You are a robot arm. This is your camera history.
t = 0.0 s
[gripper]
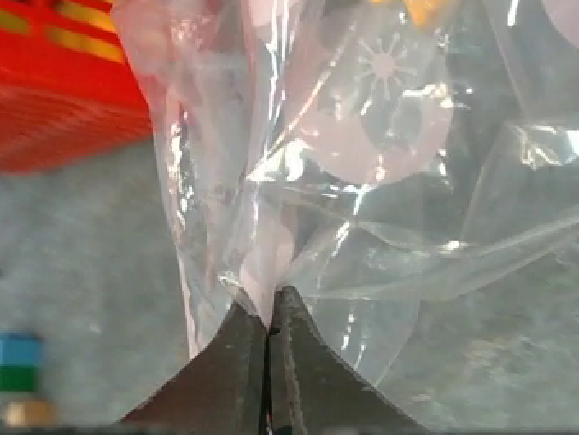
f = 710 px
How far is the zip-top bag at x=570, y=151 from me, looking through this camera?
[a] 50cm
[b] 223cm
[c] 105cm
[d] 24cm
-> [d]
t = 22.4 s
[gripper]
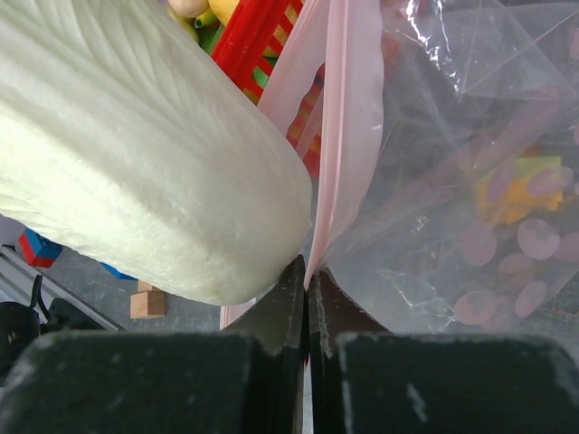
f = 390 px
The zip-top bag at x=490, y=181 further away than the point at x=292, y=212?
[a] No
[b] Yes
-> [b]
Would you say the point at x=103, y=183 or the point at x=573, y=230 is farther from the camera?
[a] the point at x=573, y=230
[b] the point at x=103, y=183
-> [a]
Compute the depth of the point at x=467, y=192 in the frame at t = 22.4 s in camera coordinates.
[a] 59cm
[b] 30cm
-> [b]
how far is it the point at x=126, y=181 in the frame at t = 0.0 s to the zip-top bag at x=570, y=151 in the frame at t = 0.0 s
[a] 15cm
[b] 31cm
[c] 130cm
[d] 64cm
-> [b]
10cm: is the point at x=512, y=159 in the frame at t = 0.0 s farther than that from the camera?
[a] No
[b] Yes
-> [b]
